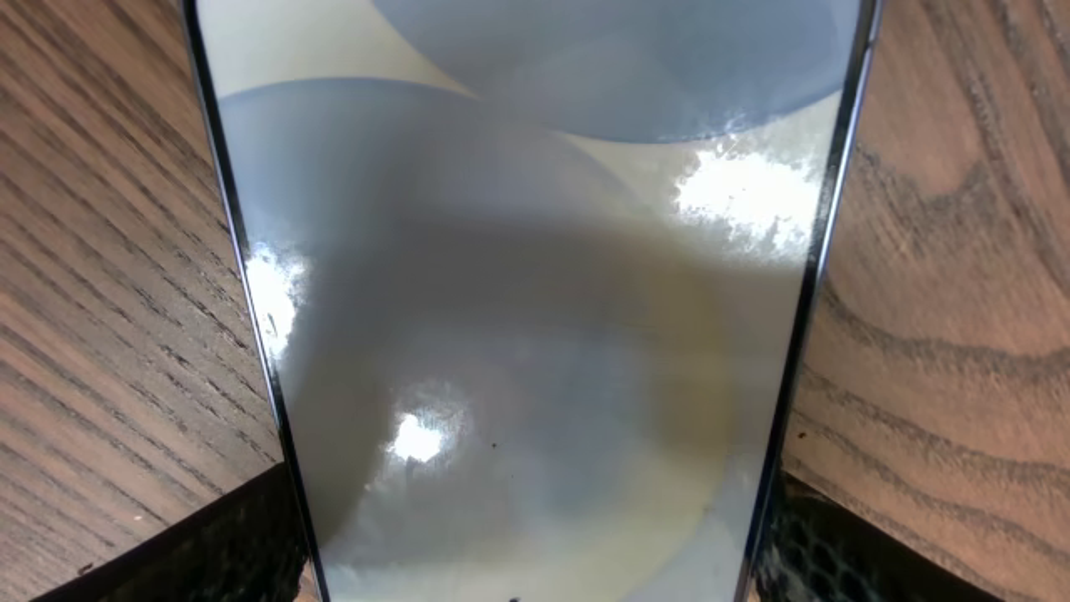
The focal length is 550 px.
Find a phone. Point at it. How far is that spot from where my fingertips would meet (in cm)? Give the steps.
Where the fingertips would meet: at (531, 494), depth ≈ 9.5 cm
Phone: at (532, 174), depth ≈ 6.5 cm
Forward = object depth − fingertip depth = 6.5 − 9.5 = -3.0 cm
Right of the fingertips ≈ 0.0 cm
Down from the fingertips ≈ -4.9 cm
Straight-line distance = √(forward² + right² + down²) = √((-3.0)² + 0.0² + (-4.9)²) = 5.7 cm
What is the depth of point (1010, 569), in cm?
10.1
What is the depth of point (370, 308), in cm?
7.2
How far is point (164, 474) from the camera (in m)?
0.10
